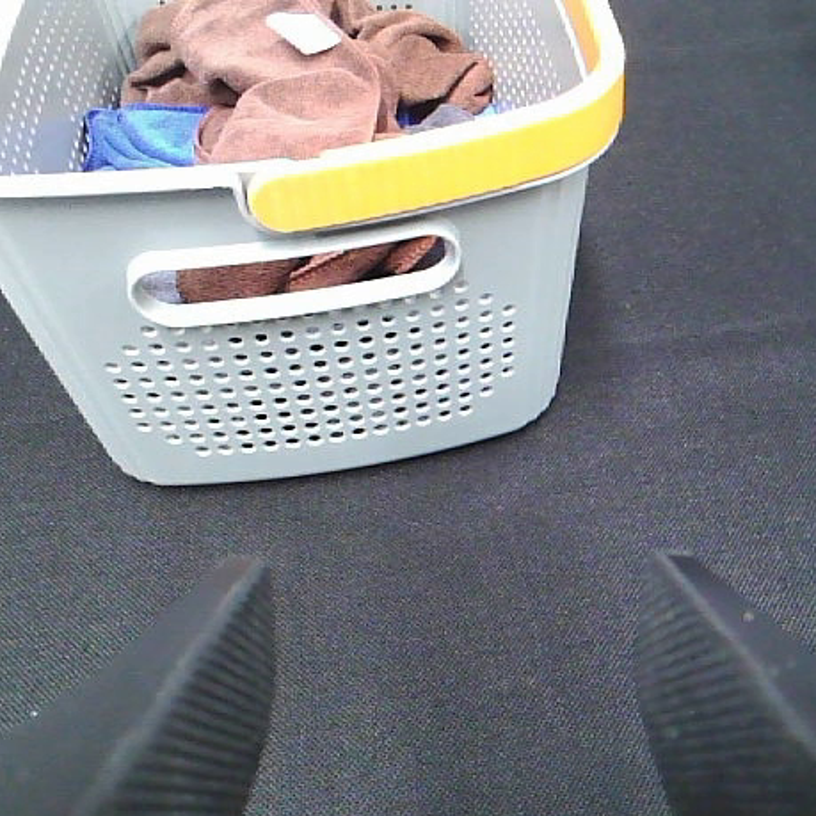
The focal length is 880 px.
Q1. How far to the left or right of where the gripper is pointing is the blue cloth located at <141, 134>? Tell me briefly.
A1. 16.6 cm left, more or less.

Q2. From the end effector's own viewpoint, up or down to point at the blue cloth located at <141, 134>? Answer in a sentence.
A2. It's up.

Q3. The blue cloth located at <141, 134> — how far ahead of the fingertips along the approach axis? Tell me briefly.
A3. Roughly 40.7 cm ahead of the tips.

